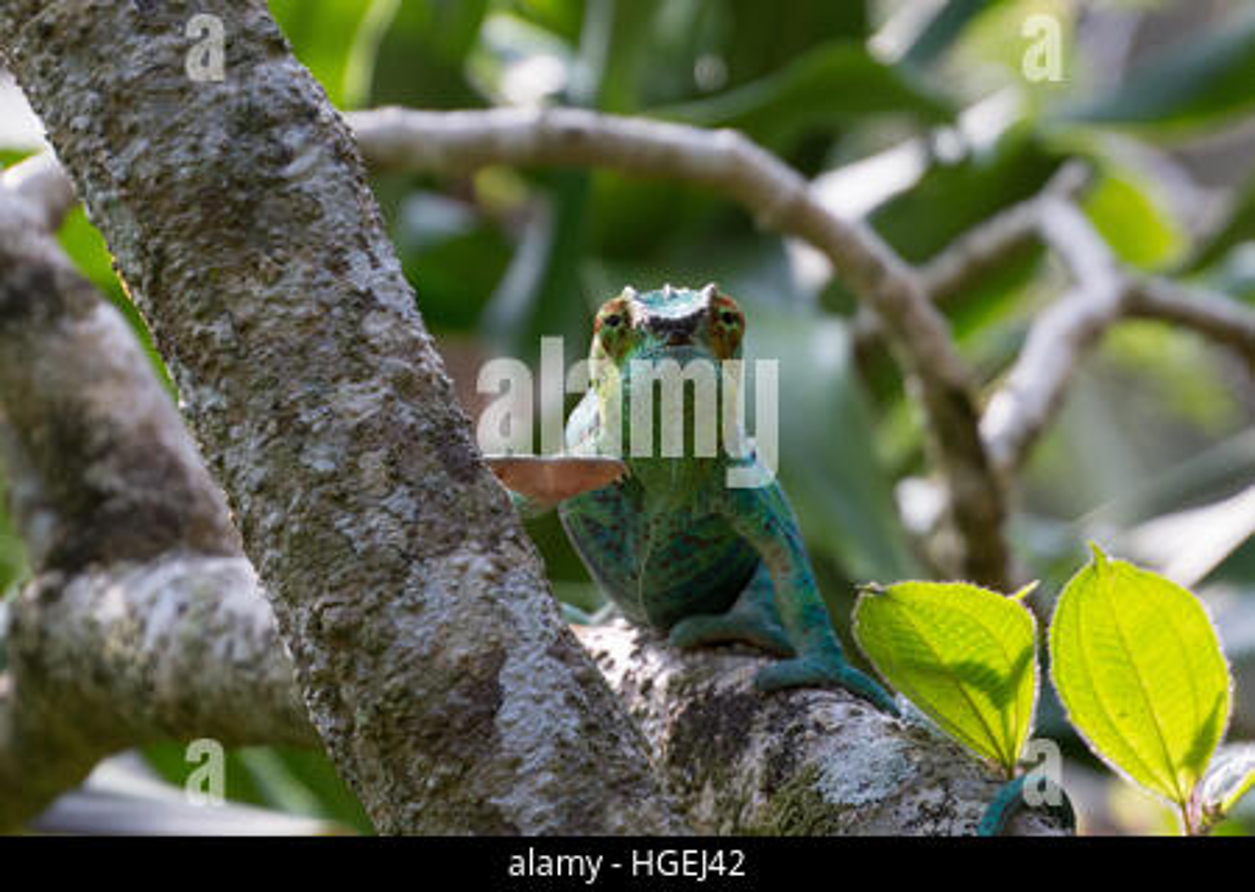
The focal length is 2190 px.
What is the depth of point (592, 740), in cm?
31.3
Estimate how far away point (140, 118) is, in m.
0.34
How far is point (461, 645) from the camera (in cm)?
31.3
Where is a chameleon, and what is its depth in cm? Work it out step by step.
Location: (693, 508)
Edge pixels: (592, 341), (977, 832)
Size in pixels = √((977 - 592)² + (832 - 341)²) = 624 px
True size ≈ 12.0 cm
Distance from the camera = focal length · true size / size in pixels = 2190 · 12.0 / 624 = 42.1 cm
